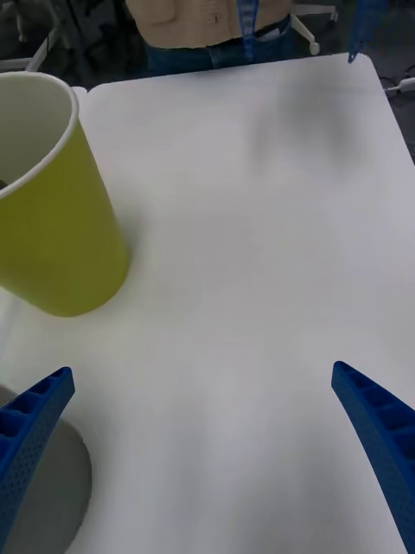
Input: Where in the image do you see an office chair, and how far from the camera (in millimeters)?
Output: [303, 29], 2162 mm
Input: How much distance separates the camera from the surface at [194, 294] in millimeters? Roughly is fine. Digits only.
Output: 455
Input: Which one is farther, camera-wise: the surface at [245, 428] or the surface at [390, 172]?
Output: surface at [390, 172]
